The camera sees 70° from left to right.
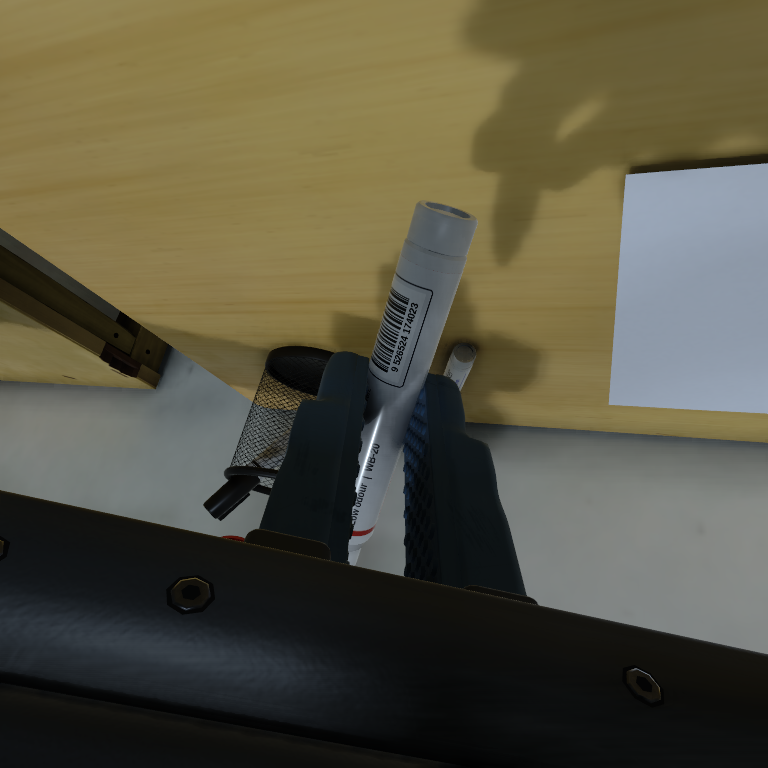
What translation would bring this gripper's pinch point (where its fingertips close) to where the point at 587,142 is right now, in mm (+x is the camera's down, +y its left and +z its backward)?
(-85, -68, -34)

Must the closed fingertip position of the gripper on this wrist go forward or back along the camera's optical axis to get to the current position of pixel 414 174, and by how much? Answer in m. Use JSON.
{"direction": "forward", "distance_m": 0.063}

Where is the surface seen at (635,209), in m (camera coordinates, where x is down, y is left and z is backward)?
(-0.067, -0.096, -0.209)

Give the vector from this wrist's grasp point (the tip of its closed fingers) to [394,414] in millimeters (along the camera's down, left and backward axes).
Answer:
(5, -2, 12)

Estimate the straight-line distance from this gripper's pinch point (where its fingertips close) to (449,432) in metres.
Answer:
0.034

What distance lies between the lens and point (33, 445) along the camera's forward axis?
671 millimetres

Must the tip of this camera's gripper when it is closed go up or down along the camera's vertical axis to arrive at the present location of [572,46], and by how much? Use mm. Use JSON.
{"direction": "up", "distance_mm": 100}

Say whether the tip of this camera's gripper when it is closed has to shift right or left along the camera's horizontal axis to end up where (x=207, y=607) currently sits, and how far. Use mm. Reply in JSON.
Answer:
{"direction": "left", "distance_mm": 19}

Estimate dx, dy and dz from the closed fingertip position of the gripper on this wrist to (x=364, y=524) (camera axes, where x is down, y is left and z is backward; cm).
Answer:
(3.8, 0.7, -0.6)

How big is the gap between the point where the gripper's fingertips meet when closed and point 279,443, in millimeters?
269

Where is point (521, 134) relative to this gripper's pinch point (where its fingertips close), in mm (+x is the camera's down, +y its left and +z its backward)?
(-89, -46, -36)

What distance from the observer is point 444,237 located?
0.390ft

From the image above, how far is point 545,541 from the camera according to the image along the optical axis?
431 mm

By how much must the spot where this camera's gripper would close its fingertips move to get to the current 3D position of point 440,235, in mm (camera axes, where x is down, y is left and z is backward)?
(-35, -11, 34)

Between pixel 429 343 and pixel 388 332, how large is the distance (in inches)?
0.40

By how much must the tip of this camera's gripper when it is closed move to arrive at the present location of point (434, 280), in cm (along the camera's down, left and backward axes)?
(-2.6, -1.0, 2.9)

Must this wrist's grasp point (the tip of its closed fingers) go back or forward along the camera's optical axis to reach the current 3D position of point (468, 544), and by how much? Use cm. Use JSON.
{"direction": "back", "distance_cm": 6.1}

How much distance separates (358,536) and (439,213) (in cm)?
9.4

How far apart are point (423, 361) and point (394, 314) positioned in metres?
0.014

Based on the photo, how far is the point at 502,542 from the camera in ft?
0.312
